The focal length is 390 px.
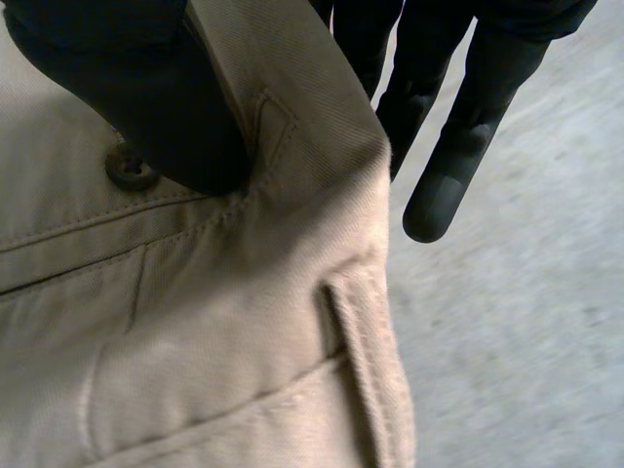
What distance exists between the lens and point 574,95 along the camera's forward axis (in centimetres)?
70.6

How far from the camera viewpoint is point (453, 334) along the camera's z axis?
0.673 meters

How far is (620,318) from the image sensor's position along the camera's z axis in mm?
646

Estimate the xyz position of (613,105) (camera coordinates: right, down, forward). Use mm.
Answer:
(559, -229, 697)

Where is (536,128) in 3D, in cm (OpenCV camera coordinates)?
(42.1, -19.0, 70.4)

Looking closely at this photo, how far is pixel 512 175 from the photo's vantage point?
0.701 m

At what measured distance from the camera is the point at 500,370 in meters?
0.654

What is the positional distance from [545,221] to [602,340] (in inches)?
8.59

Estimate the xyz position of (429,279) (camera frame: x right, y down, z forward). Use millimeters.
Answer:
(218, 88, 694)

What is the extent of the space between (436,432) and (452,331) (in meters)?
0.170

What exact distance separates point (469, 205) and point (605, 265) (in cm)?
25.2

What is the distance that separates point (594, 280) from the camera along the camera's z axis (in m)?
0.663

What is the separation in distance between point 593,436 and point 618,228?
13.82 inches

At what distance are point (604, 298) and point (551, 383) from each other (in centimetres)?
17.4

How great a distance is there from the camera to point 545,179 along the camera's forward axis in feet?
2.269

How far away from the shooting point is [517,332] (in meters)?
0.661

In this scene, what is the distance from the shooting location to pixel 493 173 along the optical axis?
27.82 inches

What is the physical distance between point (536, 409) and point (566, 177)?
0.407 metres
